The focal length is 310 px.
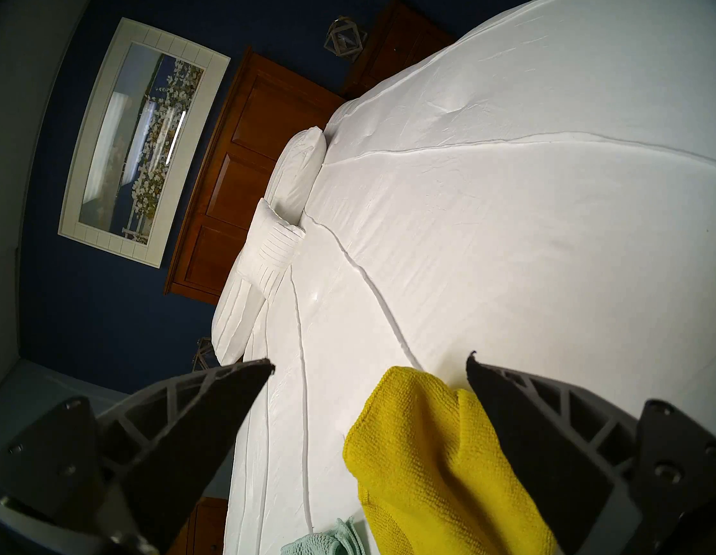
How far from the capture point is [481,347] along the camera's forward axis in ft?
0.699

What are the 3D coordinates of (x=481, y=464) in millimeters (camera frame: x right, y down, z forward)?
(63, 95, 146)

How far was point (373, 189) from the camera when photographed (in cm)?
61.2

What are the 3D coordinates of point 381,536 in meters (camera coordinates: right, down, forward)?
(0.016, 0.182, 0.196)

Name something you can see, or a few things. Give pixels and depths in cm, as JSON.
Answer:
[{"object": "yellow towel", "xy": [438, 480], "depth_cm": 15.0}]

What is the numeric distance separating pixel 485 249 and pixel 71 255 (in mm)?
2637

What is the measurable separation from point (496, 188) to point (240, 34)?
2.109m

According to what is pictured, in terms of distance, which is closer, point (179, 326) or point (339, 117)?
point (339, 117)

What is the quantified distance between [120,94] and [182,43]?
491mm

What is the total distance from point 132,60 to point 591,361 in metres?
2.462

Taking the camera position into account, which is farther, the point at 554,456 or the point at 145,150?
the point at 145,150

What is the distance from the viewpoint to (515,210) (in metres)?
0.232

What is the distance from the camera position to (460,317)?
0.245m

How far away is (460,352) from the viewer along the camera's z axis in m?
0.231

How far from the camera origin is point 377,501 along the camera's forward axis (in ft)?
0.670

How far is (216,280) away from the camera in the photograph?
2.137 m

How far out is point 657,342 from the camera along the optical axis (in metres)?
0.117

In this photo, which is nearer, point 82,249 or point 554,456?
point 554,456
